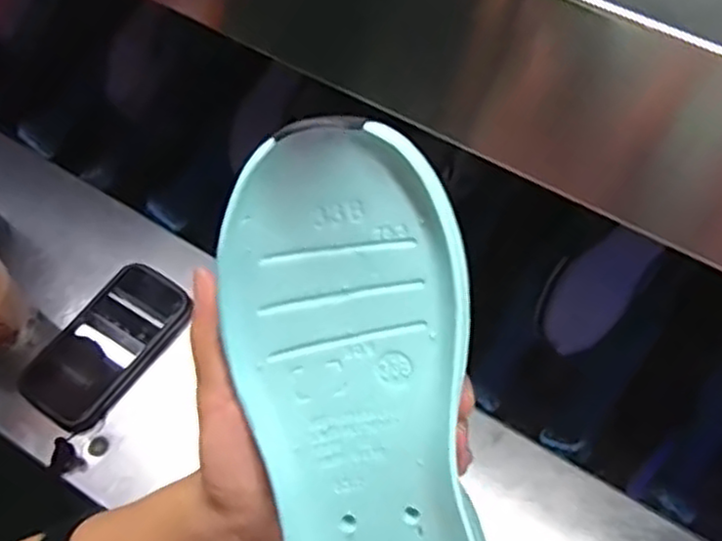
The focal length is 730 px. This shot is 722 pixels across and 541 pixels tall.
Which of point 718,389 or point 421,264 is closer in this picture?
point 421,264

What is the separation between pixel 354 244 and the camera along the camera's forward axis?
0.856 ft

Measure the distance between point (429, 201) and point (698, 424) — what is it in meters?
0.520

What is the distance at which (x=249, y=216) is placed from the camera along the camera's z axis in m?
0.255

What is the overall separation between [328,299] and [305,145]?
59 millimetres

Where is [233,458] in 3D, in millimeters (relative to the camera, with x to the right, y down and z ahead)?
(-50, 75, 281)

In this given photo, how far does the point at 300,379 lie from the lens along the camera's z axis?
11.00 inches

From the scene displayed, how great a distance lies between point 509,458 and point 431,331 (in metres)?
0.347

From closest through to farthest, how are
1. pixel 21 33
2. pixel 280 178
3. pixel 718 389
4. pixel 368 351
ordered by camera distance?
pixel 280 178 < pixel 368 351 < pixel 718 389 < pixel 21 33

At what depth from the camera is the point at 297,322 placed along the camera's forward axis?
0.896 feet

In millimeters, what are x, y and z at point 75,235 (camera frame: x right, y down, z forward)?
(-281, -30, 735)

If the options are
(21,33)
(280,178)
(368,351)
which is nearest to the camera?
(280,178)

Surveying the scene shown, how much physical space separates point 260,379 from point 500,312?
45.1cm

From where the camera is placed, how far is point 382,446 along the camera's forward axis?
27.9 centimetres

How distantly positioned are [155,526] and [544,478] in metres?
0.353

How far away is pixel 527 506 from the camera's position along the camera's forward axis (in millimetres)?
556

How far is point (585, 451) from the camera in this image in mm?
625

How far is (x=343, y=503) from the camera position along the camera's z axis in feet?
0.936

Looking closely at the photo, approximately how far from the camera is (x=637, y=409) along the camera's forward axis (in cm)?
67.7

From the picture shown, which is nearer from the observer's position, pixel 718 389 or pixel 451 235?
pixel 451 235

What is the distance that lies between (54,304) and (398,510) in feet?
1.685

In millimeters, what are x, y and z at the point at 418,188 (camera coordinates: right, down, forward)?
(19, -26, 247)

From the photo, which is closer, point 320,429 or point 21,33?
point 320,429
